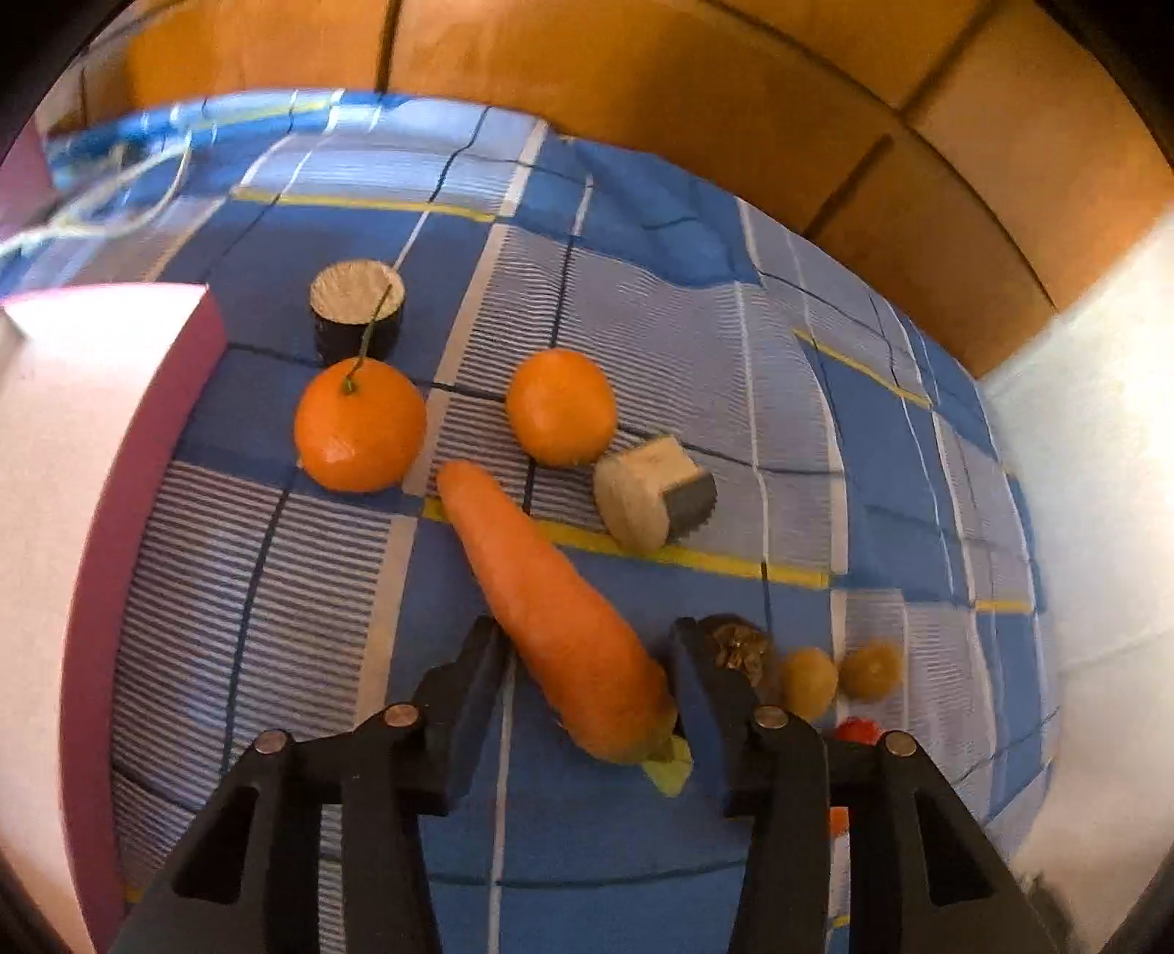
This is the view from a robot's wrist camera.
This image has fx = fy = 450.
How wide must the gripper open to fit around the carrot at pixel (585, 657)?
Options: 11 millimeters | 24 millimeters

24 millimeters

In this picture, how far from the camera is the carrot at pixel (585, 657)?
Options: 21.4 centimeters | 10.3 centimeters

10.3 centimeters

